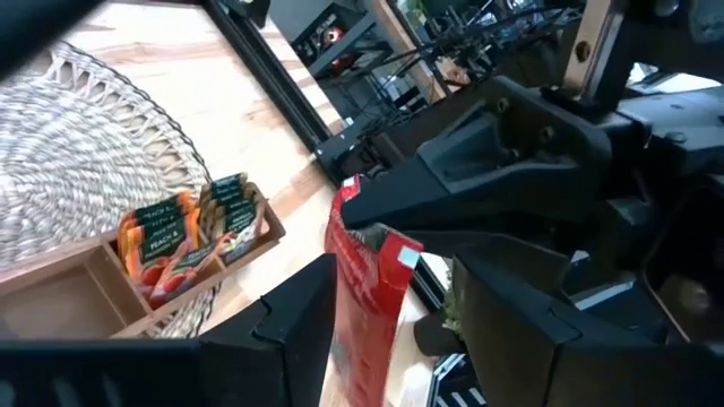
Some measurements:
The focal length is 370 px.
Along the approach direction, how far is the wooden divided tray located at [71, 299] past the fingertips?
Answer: The approach-axis offset between the TCP and the wooden divided tray located at [71, 299] is 0.137m.
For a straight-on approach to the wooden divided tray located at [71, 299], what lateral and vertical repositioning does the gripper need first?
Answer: The planar move that aligns the end effector with the wooden divided tray located at [71, 299] is 0.232m left and 0.104m down.
